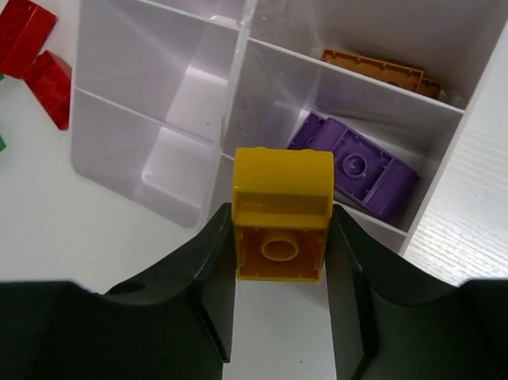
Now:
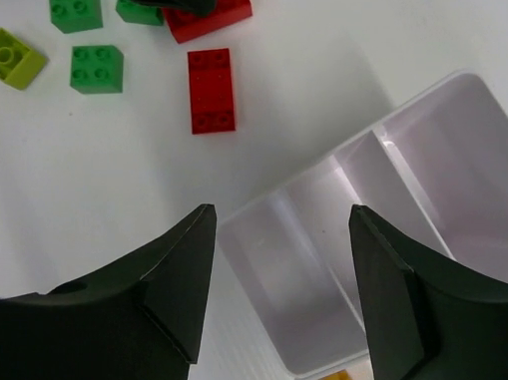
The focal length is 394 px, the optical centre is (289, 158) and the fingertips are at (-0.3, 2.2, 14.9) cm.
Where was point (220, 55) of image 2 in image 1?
[41, 58]
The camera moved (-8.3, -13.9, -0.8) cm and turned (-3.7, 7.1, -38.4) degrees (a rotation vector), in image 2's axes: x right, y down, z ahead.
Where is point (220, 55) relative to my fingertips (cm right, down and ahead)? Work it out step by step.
In image 1: (41, 58)
Lens distortion: small
Corrected for the turn = (41, 58) rotated by (3.7, -7.1, 38.4) degrees = (103, -142)
Disparity in y = -142 − 55 = -197 px
Pixels from centre = -142 − 158 = -300 px
Depth = (focal length × move down − pixels from centre × move ahead) ÷ disparity = (394 × (-13.9) − (-300) × (-0.8)) ÷ (-197) = (-5476.6 − 240) ÷ (-197) = -5716.6 ÷ (-197) = 29.0 cm
Right of the camera = (x − centre x) × depth ÷ focal length = (220 − 289) × 29.0 ÷ 394 = -5.1 cm
Down from the camera = (y − centre y) × depth ÷ focal length = (55 − 158) × 29.0 ÷ 394 = -7.6 cm
Offset = (right, down, depth) − fingertips = (-5.1, -7.6, 29.0) − (-0.3, 2.2, 14.9) = (-4.8, -9.8, 14.1) cm
Between the fingers? no
